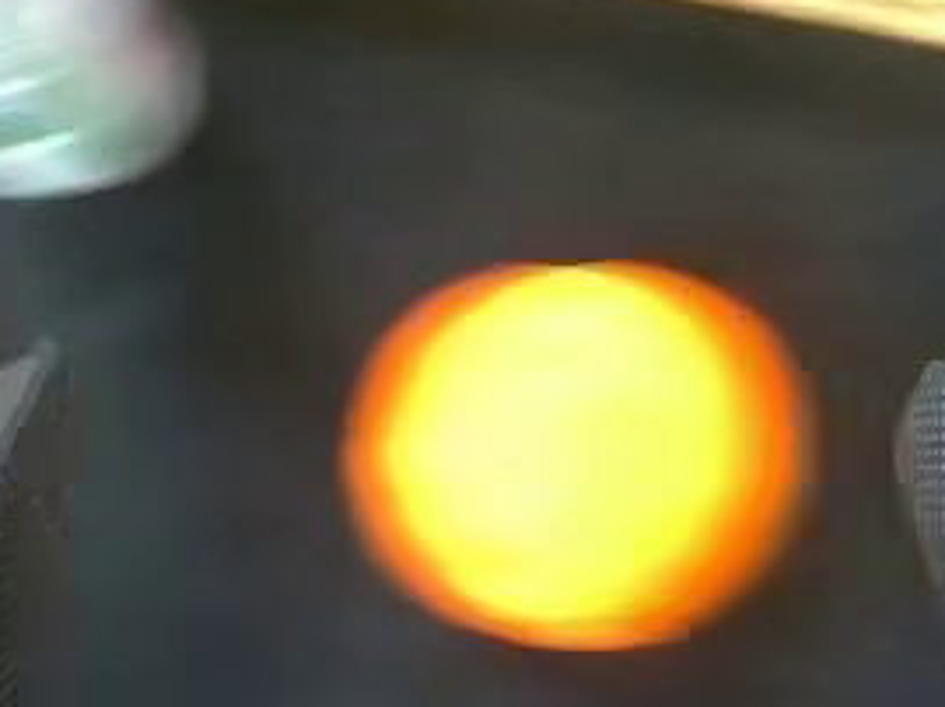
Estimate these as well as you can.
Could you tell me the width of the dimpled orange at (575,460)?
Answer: 2.6 inches
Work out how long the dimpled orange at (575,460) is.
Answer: 4.1 inches
